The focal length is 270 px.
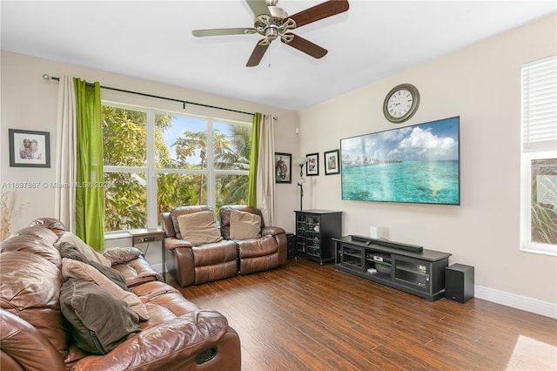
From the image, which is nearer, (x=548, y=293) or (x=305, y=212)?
(x=548, y=293)

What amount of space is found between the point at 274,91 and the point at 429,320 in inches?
143

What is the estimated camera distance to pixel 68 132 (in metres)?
3.19

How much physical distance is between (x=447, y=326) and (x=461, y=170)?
1678 millimetres

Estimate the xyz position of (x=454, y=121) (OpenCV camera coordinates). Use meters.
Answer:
(1.95, -0.71, 2.95)

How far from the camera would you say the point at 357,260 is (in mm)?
3820

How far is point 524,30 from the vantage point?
259 centimetres

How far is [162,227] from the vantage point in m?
3.85

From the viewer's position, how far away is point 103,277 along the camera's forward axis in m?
1.54

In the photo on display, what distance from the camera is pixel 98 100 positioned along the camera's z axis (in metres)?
3.39

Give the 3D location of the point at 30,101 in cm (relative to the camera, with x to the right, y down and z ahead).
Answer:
(-287, -97, 308)

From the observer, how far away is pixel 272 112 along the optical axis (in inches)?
201

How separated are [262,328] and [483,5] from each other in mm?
3382

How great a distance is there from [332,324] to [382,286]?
3.84ft

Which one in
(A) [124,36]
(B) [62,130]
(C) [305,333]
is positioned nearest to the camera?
(C) [305,333]

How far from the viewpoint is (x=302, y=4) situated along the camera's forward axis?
2234 millimetres

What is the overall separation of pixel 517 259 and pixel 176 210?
13.4 feet

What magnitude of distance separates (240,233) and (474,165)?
3.12 metres

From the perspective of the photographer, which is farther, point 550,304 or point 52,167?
point 52,167

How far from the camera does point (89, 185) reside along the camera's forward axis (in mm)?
3318

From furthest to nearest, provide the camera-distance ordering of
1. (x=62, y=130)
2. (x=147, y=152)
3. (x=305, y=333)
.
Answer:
(x=147, y=152) → (x=62, y=130) → (x=305, y=333)

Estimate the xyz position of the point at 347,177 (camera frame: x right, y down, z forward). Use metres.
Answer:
(1.10, -0.13, 4.25)
